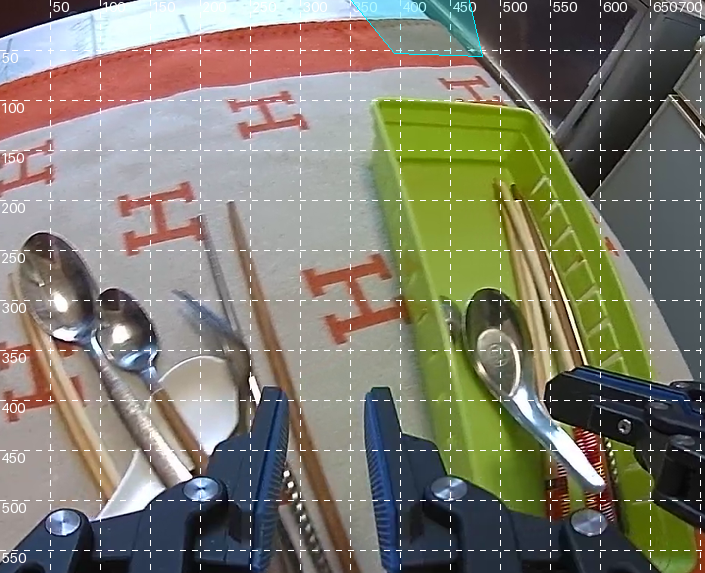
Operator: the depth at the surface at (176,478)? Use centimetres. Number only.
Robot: 17.6
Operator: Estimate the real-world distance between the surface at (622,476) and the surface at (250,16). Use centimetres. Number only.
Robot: 46.3
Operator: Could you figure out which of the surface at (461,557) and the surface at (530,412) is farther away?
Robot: surface at (530,412)
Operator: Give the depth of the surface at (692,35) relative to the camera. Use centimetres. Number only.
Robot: 46.3
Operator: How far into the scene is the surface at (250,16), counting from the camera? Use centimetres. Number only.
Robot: 37.3
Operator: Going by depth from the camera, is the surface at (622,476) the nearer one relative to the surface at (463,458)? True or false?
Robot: false
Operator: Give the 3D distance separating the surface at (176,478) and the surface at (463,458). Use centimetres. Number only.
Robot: 12.1
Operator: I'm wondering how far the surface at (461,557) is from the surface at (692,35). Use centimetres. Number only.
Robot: 74.4
